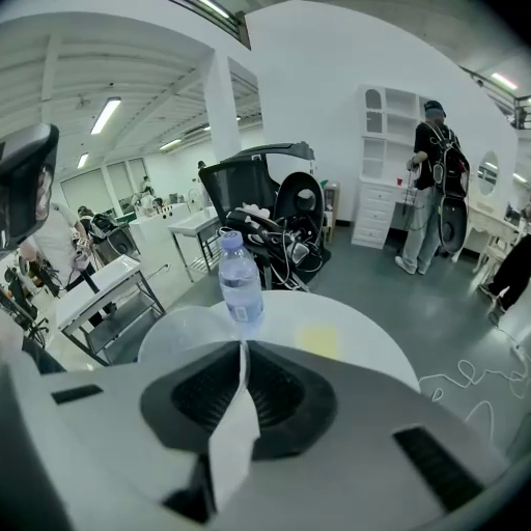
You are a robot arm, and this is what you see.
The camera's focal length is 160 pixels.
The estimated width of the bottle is 2.4 inches.
